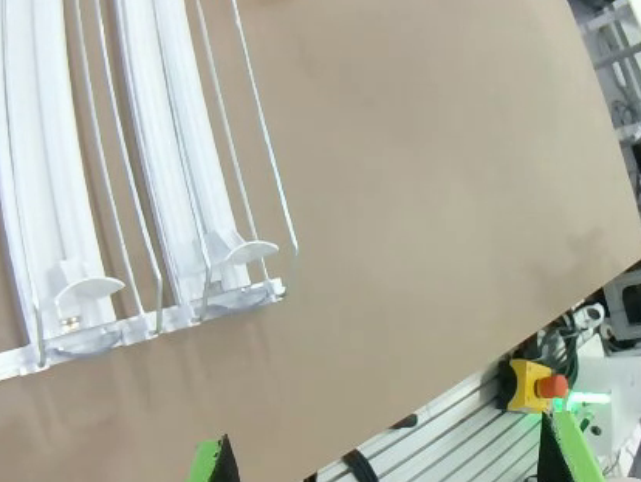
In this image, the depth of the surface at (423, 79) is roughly 0.67m.
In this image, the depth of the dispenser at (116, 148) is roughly 0.41m.
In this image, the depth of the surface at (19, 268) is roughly 0.35m.
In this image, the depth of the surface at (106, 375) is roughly 0.37m.
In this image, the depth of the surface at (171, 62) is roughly 0.45m.
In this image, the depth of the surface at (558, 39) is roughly 0.96m.
